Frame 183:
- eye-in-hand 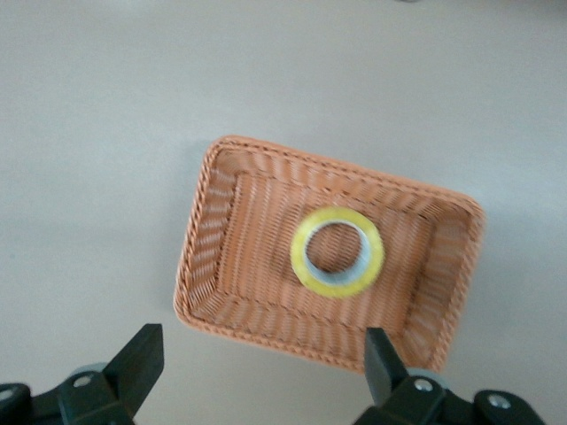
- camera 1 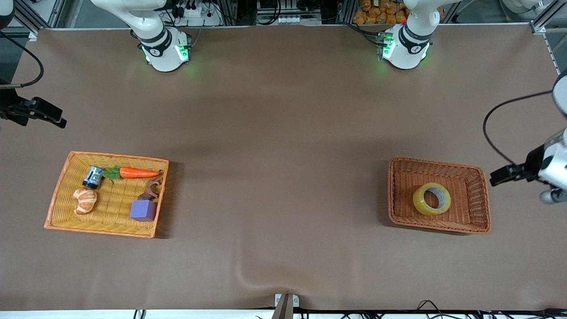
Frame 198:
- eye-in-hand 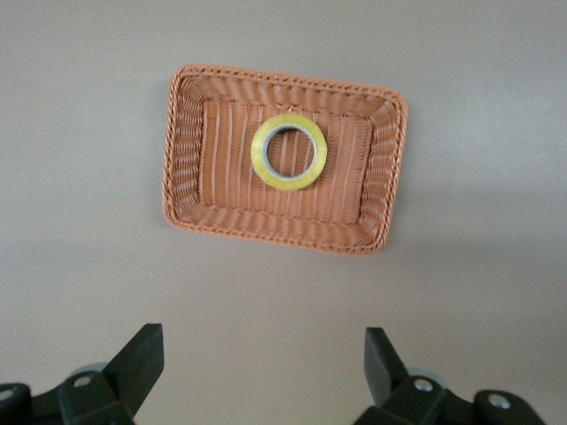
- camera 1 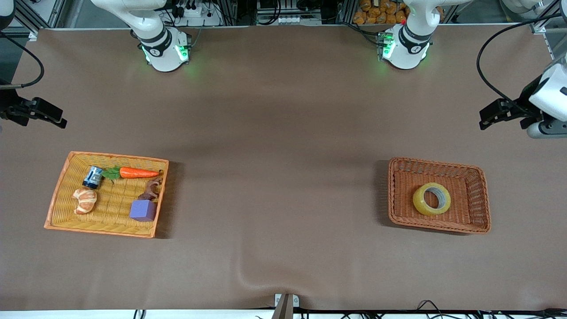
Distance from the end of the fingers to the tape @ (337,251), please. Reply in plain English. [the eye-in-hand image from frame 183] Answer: It measures 12.7 inches.
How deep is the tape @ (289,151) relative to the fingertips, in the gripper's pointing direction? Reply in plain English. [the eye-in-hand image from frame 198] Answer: 16.1 inches or so.
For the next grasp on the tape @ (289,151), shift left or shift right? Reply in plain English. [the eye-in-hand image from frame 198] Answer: Easy: right.
